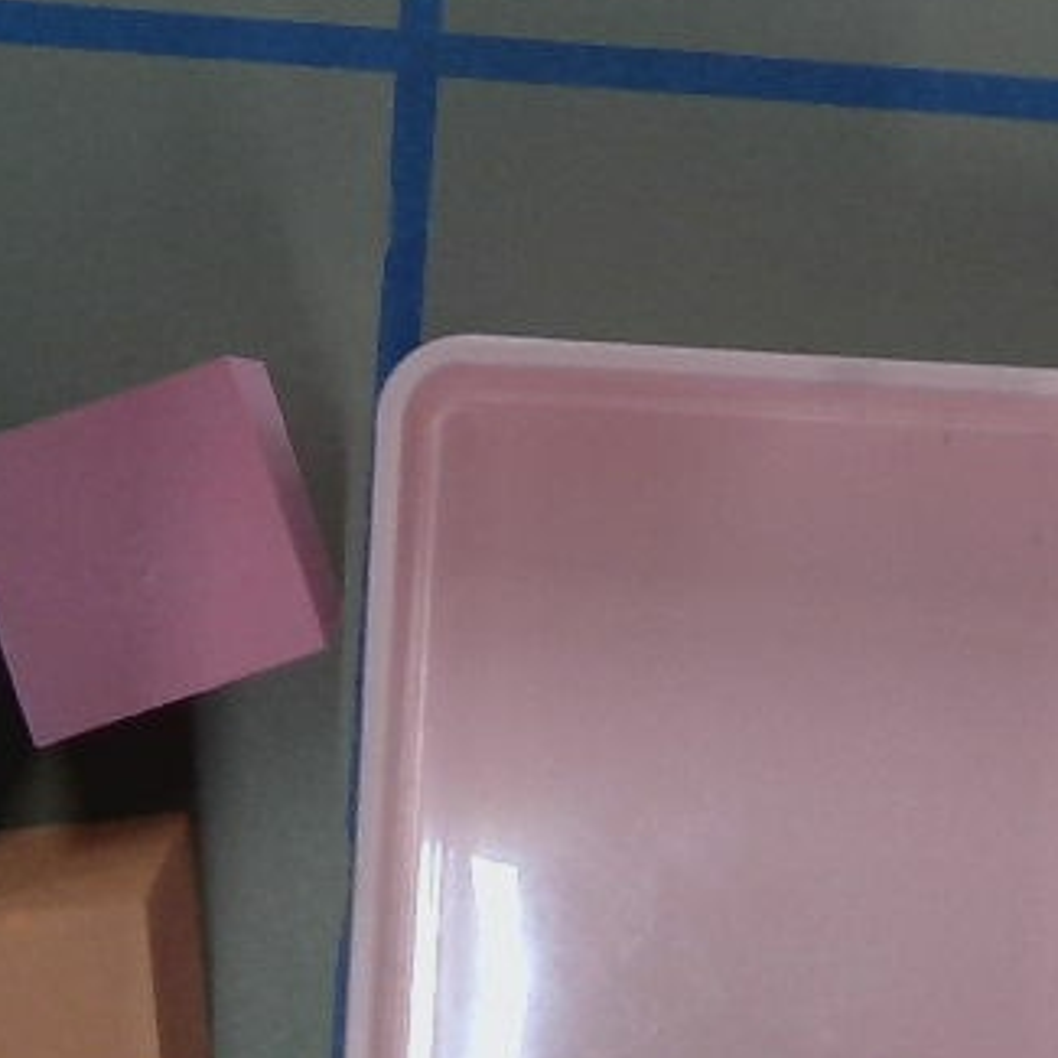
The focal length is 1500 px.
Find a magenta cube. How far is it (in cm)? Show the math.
Position in the image: (141, 532)
Opposite edges: (99, 403), (194, 690)
Size in pixels = sqrt((194 - 99)^2 + (690 - 403)^2) = 302 px
Actual size: about 5.9 cm
Distance from the camera = focal length * actual size / size in pixels = 1500 * 5.9 / 302 = 29.3 cm
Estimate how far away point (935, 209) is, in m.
0.355
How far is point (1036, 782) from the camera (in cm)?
35.3
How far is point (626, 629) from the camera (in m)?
0.351
